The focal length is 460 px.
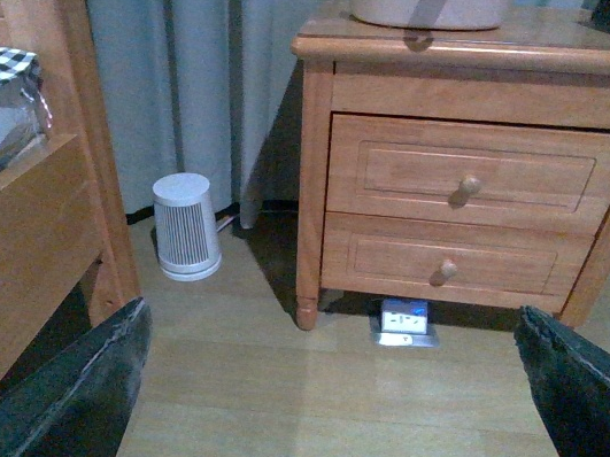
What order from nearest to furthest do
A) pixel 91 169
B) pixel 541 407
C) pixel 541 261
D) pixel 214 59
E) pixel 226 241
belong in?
1. pixel 541 407
2. pixel 91 169
3. pixel 541 261
4. pixel 214 59
5. pixel 226 241

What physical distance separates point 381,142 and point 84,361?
559mm

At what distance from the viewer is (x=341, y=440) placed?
2.093ft

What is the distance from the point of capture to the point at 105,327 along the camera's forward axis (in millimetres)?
87

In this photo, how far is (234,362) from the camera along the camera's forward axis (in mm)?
747

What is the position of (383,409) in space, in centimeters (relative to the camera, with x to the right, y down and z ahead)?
(11.5, 26.6, 67.9)

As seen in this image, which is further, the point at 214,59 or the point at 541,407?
the point at 214,59

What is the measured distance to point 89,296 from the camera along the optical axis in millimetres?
644

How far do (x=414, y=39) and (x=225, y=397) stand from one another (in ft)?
1.82

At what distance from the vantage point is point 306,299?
752mm

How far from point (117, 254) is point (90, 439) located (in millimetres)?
592

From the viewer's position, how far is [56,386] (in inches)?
2.82

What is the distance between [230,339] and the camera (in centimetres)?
78.8

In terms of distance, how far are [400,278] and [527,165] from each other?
0.24 meters

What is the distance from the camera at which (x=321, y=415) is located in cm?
66.8

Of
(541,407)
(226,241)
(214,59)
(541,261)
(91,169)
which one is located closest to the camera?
(541,407)

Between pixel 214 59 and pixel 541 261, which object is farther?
pixel 214 59

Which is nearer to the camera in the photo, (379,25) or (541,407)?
(541,407)

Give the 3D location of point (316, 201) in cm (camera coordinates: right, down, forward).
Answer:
(1.6, -3.8, 64.9)

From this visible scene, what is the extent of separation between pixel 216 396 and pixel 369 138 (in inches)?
17.31

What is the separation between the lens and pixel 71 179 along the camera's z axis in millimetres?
511

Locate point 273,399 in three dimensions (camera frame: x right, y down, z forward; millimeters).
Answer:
(-47, 256, 690)

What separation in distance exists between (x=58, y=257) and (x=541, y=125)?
596 millimetres
